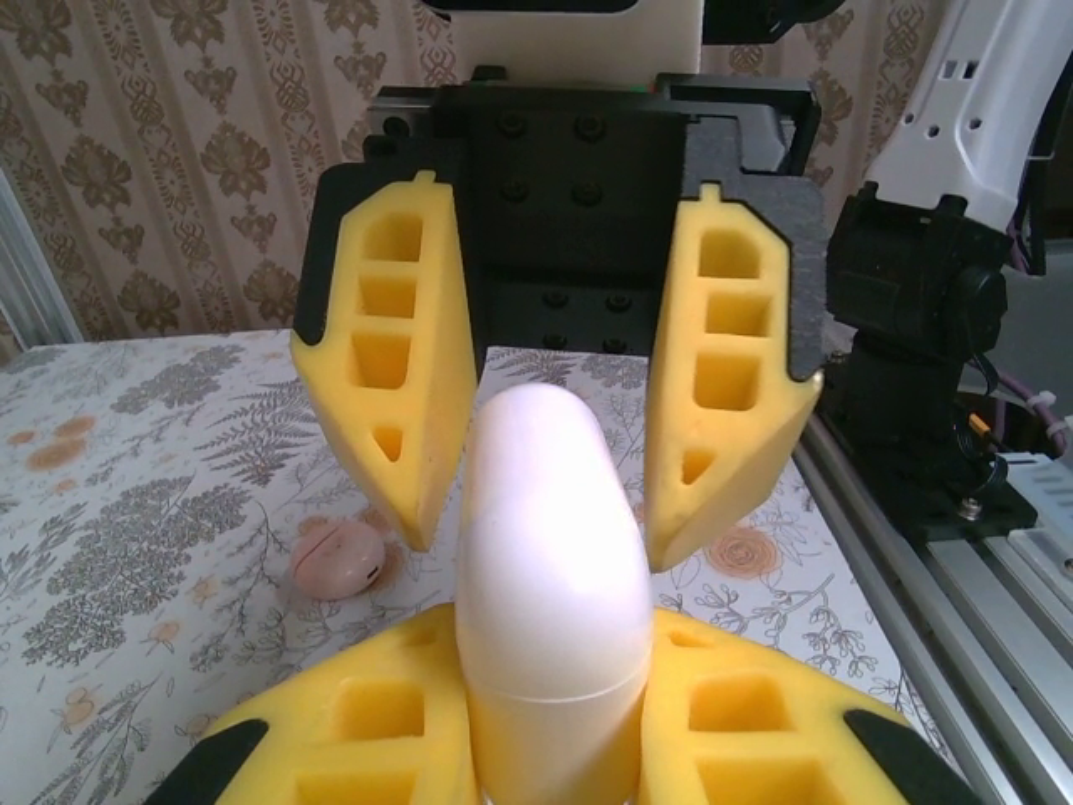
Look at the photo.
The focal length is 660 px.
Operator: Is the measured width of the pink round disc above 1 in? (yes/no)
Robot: yes
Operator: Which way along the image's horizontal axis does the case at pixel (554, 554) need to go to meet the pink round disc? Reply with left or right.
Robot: left
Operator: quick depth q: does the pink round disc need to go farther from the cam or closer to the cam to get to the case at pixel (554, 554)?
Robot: closer
